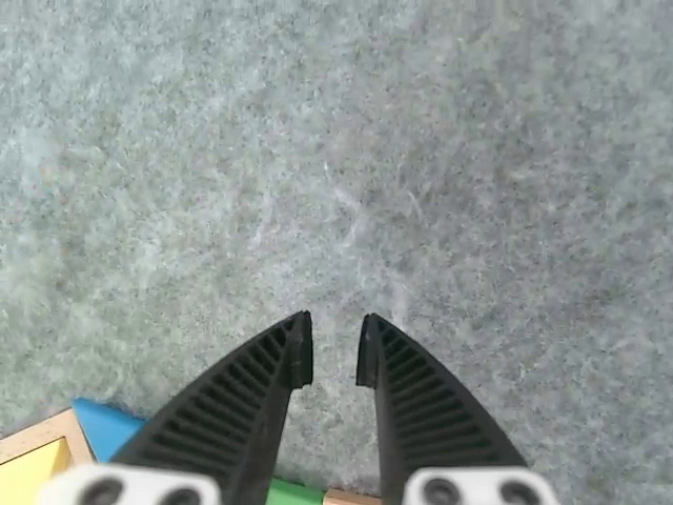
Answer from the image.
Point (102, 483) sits 0.073m from the camera.
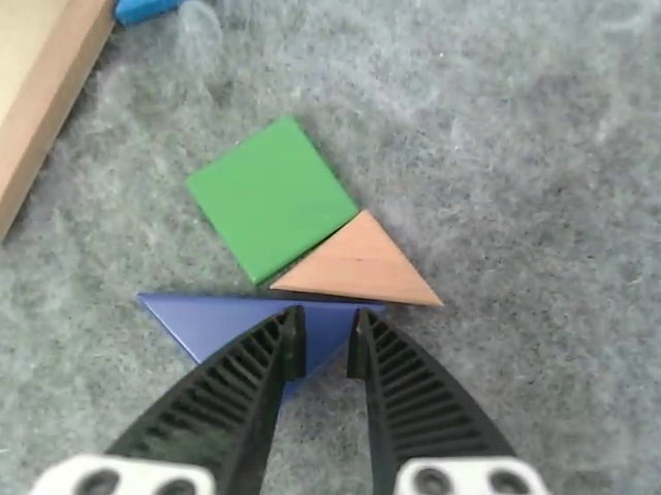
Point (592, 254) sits 0.142m from the camera.
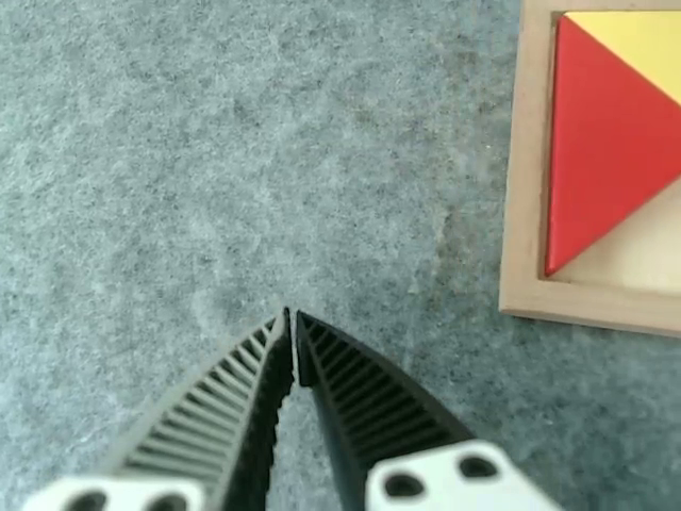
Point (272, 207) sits 0.182m from the camera.
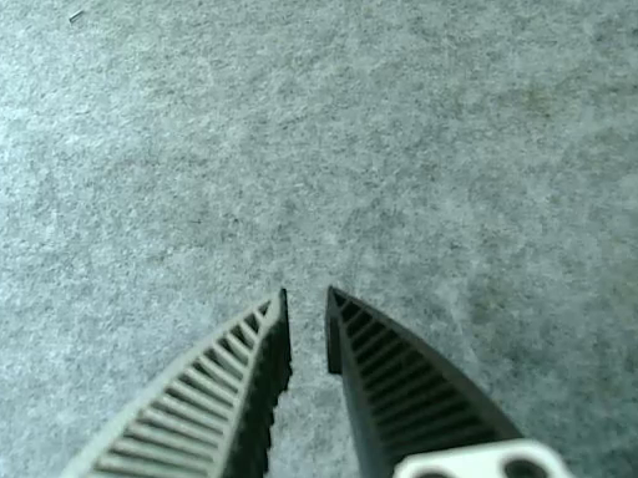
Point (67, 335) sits 0.197m from the camera.
